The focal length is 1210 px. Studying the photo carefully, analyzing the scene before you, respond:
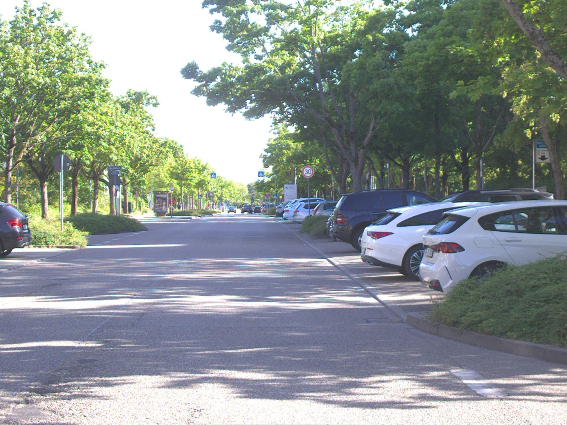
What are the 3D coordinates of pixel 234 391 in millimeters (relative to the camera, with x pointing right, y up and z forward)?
(-399, -1437, 9821)

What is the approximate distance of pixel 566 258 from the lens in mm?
16137

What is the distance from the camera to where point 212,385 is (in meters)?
10.2

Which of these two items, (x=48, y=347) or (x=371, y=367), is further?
(x=48, y=347)

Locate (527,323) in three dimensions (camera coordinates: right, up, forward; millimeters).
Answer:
(2542, -1146, 12684)

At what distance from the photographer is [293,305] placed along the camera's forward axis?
18251 mm

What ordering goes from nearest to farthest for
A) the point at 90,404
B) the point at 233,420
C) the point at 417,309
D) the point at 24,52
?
the point at 233,420, the point at 90,404, the point at 417,309, the point at 24,52

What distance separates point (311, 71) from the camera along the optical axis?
4986 cm

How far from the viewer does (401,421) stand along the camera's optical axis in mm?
8490

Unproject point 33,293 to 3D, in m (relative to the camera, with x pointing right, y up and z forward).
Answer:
(-4.32, -1.38, 20.92)

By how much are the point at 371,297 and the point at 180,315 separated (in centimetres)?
447

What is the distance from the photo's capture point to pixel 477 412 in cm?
893

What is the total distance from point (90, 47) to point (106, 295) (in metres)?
41.8

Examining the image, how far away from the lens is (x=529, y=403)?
935cm

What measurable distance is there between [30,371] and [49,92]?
53.9 metres

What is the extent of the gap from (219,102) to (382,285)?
96.4ft

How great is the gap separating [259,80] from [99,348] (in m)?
36.3

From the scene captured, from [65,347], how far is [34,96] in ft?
163

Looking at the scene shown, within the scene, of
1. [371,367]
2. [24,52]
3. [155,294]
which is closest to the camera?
[371,367]

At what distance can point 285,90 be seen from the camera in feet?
154

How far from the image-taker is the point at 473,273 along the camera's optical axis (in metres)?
16.1

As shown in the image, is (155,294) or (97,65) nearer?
(155,294)

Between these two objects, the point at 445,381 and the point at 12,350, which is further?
the point at 12,350
